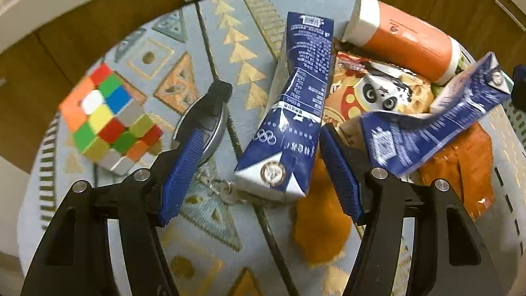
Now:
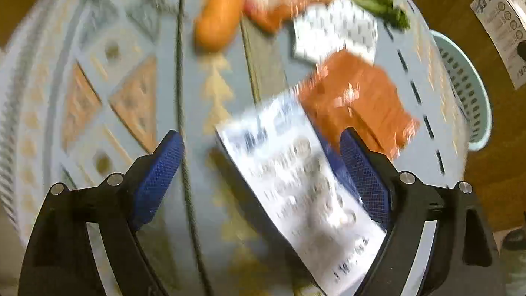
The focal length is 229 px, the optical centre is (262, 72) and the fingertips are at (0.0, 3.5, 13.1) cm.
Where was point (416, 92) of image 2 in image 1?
[499, 176]
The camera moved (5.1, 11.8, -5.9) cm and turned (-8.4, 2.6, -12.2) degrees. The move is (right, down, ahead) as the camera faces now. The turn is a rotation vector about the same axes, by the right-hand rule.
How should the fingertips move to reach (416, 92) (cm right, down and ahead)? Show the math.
Match in image 1: (499, 176)
Lens distortion: too large to triangulate
Estimated depth ≈ 20.7 cm
Right of the camera ≈ 16.7 cm
Down from the camera ≈ 2.2 cm
From the fingertips = (right, down, depth) − fingertips = (16.7, 2.2, 20.7) − (0.0, 3.5, 13.1) = (16.7, -1.3, 7.6) cm
Would the fingertips close on that exact spot? no
